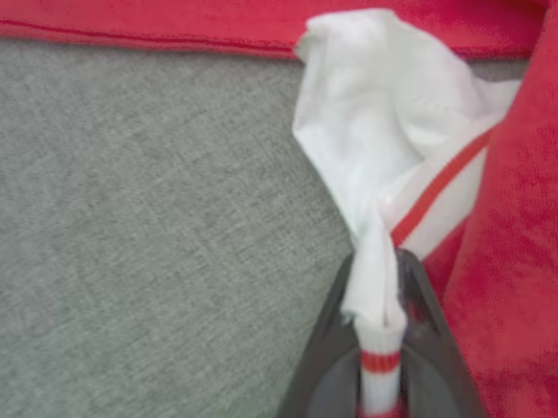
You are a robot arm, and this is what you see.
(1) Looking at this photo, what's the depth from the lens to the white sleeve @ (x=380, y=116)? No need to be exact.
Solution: 10 centimeters
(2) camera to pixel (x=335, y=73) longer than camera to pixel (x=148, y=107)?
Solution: Nope
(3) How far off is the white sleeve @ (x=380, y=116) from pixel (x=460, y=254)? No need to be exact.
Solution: 4 centimeters
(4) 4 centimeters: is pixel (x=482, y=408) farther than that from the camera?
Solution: Yep
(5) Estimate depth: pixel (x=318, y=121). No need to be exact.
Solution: 10 centimeters
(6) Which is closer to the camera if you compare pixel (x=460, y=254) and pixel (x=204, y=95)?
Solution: Pixel (x=460, y=254)
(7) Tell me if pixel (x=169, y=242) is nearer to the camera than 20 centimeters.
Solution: Yep
